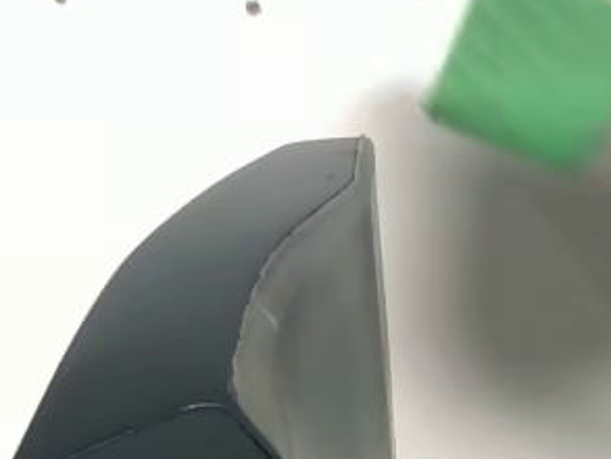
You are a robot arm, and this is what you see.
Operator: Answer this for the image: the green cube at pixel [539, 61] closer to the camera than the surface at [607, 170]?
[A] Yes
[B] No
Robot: A
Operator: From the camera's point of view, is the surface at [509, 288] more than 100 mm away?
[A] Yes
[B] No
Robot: A
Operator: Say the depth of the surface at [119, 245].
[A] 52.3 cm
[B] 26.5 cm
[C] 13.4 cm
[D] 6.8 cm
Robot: B
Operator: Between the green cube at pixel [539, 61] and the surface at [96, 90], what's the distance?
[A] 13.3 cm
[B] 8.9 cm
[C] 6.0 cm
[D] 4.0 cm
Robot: A
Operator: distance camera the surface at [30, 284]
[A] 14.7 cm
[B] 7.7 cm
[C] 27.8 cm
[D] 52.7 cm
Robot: C
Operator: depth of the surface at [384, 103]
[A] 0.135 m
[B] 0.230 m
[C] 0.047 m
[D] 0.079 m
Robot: B
